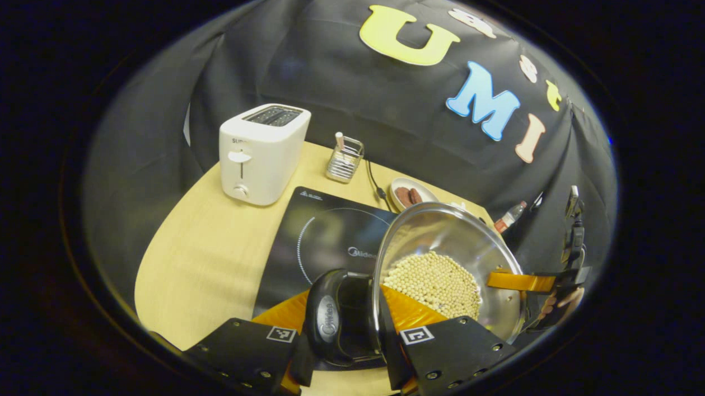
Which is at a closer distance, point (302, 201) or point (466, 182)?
point (302, 201)

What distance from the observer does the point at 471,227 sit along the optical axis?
0.243 metres

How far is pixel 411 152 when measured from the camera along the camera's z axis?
1.694 ft

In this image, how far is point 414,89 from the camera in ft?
1.219

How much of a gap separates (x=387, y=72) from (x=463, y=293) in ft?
1.846

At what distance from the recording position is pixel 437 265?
0.228 m

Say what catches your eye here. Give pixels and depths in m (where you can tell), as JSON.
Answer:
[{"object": "white toaster", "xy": [261, 152]}, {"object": "steel pot", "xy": [457, 236], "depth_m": 0.249}, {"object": "wire basket", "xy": [345, 159]}, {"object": "black induction cooktop", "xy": [323, 236]}]

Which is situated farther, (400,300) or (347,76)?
(347,76)

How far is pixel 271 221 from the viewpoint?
276mm

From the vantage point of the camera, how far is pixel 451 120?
43.2 cm

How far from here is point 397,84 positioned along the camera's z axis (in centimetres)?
37.0

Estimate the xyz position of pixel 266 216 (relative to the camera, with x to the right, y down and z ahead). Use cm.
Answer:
(-14.6, 3.6, 27.9)

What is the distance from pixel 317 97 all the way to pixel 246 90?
0.224m

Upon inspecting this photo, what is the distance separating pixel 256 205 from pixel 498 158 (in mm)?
782

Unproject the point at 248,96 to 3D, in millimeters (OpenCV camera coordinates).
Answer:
(-301, -338, 375)

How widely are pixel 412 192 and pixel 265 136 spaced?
0.384 m

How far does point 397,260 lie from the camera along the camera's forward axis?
0.696ft

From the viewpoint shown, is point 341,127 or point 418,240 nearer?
point 418,240
